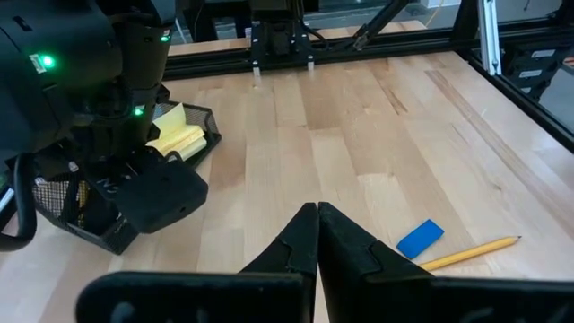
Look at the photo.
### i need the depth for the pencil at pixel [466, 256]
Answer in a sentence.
The range from the camera to the pencil at pixel [466, 256] is 278 millimeters.

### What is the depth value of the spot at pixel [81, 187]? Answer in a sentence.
Relative to the camera, the spot at pixel [81, 187] sits at a depth of 307 millimeters.

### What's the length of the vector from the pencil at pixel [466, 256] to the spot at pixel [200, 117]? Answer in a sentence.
The estimated distance from the spot at pixel [200, 117] to the pencil at pixel [466, 256] is 357 millimeters.

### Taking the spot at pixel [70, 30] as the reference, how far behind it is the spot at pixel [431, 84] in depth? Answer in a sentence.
The camera's distance to the spot at pixel [431, 84] is greater than its distance to the spot at pixel [70, 30] by 369 millimeters.

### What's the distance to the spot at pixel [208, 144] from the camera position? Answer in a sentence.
The spot at pixel [208, 144] has a depth from the camera of 413 millimeters.

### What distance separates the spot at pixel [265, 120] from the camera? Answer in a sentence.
The spot at pixel [265, 120] sits 459 millimeters from the camera.

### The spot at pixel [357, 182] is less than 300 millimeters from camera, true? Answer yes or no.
no

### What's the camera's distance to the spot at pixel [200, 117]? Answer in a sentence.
The spot at pixel [200, 117] lies at roughly 405 millimeters from the camera.

